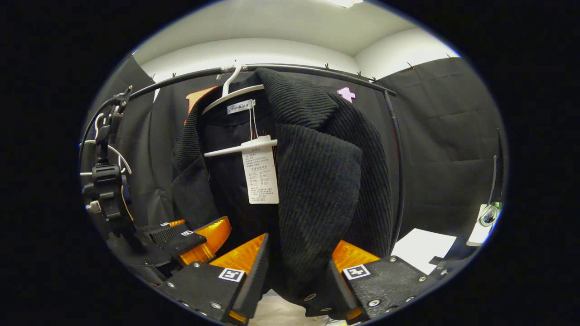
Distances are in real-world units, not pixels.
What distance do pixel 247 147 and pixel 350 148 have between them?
0.476 feet

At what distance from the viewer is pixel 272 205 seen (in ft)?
0.648

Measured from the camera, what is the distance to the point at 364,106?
4.285 ft

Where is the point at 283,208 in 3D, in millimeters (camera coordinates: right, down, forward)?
(-6, 39, 117)

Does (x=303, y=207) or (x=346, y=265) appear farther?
(x=303, y=207)

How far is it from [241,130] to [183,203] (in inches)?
6.96

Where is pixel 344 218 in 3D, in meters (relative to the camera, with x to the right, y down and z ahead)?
(0.040, 0.044, 0.095)

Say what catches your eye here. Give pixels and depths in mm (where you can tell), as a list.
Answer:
- white sheet [423, 246]
- empty white hanger [123, 158]
- white paper tag [260, 174]: 201 mm

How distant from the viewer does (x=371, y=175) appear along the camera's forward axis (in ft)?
0.417

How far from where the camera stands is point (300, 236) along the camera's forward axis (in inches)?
4.09

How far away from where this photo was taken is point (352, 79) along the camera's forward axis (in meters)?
0.316

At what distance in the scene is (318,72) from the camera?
28.6 cm

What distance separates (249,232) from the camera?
0.705ft

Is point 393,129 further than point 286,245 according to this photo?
Yes

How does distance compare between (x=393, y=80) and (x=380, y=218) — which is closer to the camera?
(x=380, y=218)

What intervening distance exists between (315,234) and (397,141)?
423 mm

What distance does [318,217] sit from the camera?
102 mm

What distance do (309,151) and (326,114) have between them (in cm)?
4.9
